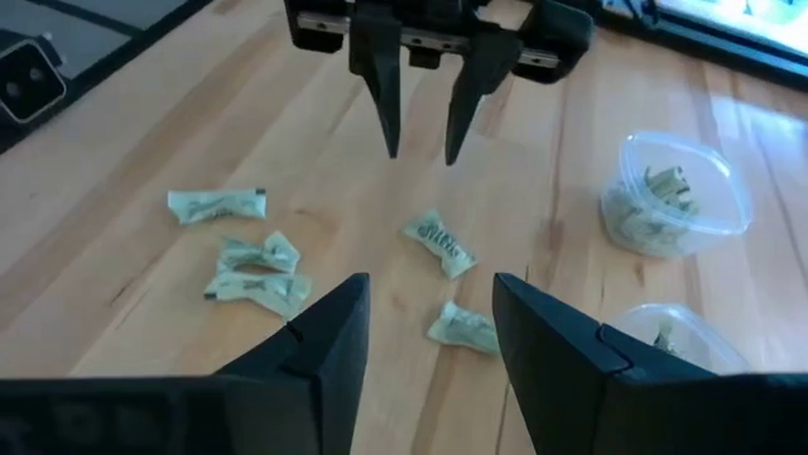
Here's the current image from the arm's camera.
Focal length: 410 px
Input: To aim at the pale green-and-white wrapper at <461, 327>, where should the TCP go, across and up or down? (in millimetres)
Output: 25 millimeters right and 89 millimeters down
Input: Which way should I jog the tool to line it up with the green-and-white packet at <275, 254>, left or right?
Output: left
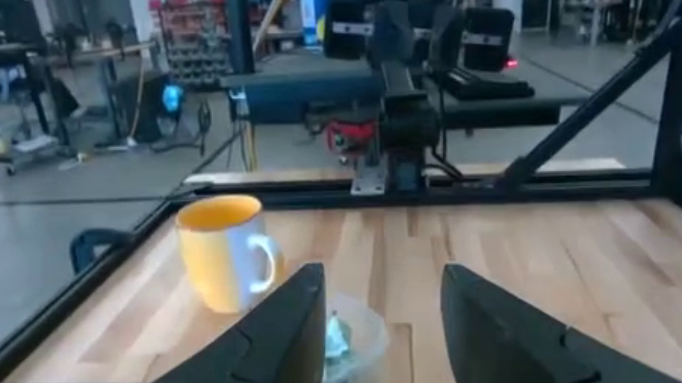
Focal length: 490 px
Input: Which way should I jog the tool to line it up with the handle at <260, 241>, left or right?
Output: left
